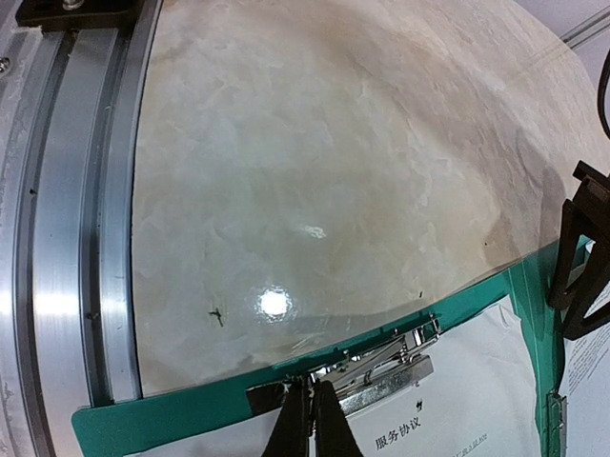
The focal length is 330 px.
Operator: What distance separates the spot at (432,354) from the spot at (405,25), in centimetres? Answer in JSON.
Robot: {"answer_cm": 22.0}
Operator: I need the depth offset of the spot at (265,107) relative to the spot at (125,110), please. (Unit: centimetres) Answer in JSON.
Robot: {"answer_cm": 2.4}
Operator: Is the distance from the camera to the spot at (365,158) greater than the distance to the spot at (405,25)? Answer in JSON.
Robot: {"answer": false}
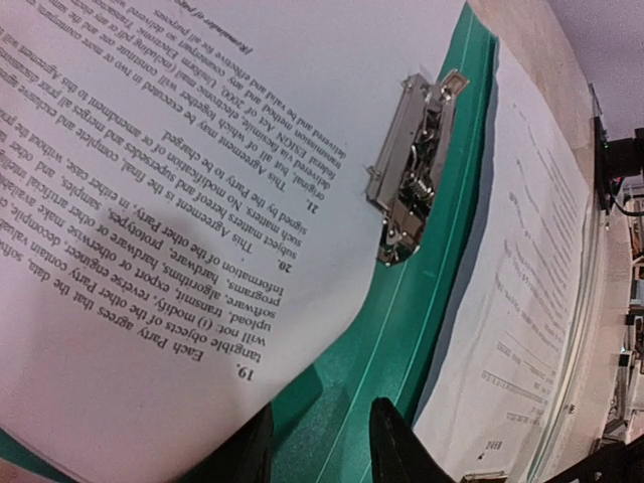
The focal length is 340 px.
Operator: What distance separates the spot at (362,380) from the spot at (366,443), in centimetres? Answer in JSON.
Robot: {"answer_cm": 2.9}
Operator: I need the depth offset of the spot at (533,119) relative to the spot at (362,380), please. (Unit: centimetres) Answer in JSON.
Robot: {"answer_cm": 10.5}
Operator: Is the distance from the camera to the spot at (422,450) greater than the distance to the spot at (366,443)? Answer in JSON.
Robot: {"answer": false}
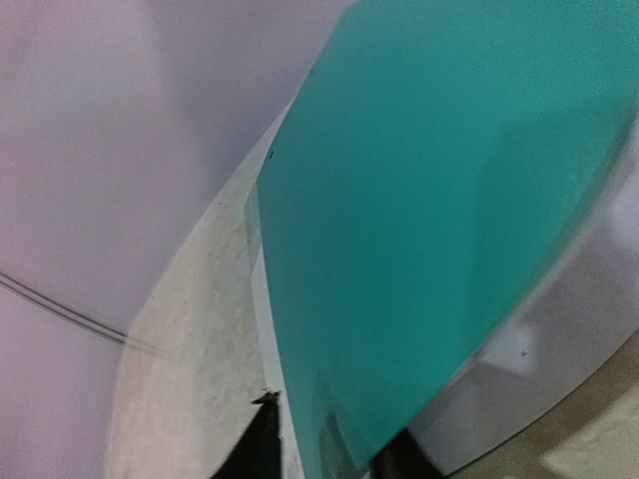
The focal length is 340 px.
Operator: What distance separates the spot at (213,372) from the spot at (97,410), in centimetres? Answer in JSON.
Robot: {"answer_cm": 58.7}
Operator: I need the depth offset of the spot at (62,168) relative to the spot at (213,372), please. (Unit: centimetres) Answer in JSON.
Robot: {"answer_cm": 24.4}
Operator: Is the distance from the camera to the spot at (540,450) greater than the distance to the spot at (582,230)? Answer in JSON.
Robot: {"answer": false}
